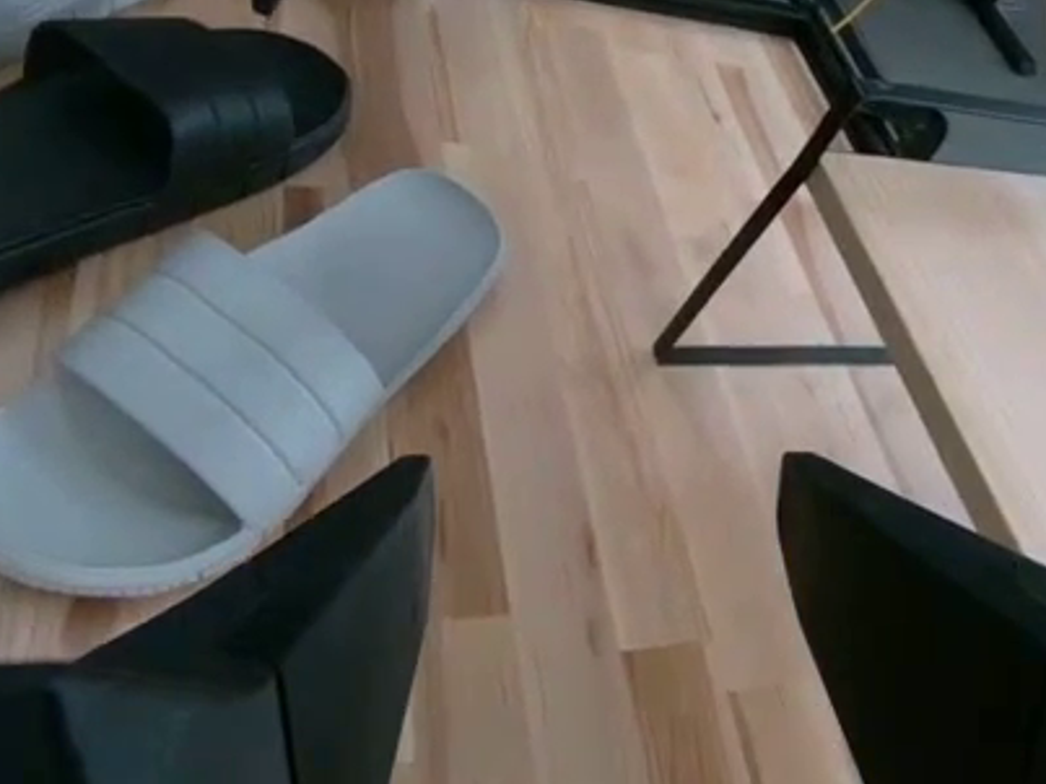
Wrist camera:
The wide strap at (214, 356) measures 9 cm across.
